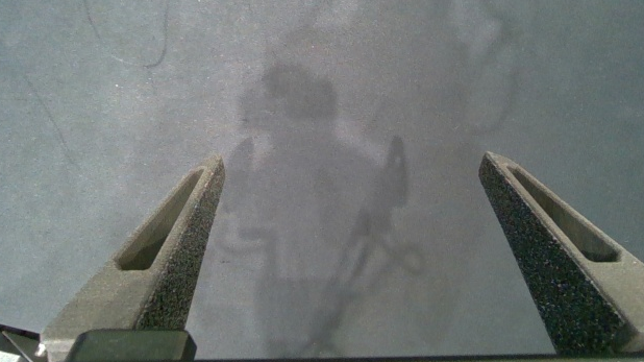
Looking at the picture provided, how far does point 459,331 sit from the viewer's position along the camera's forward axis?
276mm

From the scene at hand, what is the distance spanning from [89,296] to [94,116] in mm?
182

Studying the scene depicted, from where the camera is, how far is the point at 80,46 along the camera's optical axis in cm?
20.0

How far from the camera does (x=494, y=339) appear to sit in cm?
28.1

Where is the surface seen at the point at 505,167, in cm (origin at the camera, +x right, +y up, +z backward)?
(6.0, 0.4, -11.0)

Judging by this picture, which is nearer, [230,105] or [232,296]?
[230,105]

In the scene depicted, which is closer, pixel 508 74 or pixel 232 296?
pixel 508 74

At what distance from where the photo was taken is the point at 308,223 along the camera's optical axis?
242 millimetres

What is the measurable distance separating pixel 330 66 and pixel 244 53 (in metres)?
0.054

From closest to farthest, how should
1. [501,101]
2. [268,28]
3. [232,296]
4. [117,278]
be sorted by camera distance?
[117,278] → [268,28] → [501,101] → [232,296]

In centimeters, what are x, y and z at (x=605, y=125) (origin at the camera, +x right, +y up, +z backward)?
(20.3, 4.0, -23.8)

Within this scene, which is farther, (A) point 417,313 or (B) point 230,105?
(A) point 417,313

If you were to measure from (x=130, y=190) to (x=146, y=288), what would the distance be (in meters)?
0.179

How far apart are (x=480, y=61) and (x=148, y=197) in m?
0.239

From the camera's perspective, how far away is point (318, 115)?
222 millimetres

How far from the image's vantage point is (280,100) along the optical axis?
218 mm

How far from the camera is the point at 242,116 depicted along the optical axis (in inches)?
8.60

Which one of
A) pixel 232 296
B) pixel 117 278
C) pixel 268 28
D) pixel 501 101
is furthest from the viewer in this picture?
pixel 232 296

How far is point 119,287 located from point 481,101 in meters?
0.230

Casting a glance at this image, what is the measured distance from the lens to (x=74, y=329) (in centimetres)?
6.4

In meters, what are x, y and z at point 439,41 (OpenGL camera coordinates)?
(0.075, 0.090, -0.215)

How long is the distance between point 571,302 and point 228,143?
19.4cm

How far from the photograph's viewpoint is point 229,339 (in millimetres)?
262
